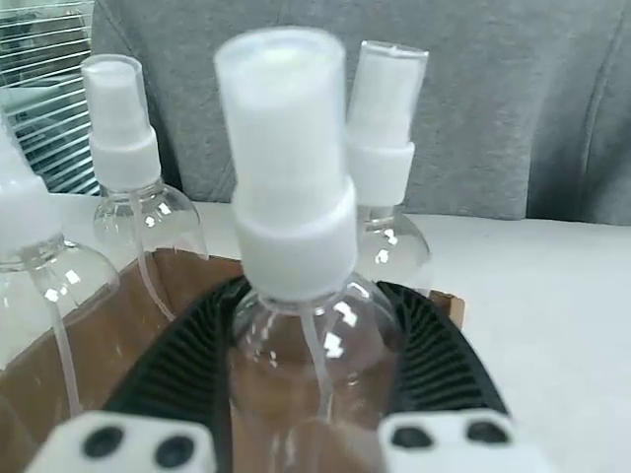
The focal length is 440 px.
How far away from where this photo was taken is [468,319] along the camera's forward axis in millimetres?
270

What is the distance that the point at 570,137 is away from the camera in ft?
1.01

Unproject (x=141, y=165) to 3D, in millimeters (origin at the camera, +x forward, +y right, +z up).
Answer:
(155, -63, 25)

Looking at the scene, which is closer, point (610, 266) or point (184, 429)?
point (184, 429)

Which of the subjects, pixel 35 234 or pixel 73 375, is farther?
pixel 73 375

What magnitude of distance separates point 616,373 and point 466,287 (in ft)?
0.32

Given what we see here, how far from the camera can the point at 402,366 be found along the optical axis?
3.75 inches

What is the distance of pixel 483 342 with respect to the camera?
0.827 feet

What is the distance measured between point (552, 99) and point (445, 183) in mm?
85

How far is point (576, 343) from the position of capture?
248 millimetres

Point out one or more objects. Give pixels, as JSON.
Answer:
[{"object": "bottle", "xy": [296, 336]}]

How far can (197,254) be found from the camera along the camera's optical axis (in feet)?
0.65

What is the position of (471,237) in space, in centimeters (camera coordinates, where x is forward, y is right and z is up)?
(35.0, 11.7, -0.1)

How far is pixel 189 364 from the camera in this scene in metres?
0.09

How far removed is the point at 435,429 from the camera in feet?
0.25

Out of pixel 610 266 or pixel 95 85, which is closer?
pixel 95 85

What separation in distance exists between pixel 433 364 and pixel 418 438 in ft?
0.07

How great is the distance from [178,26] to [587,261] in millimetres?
337
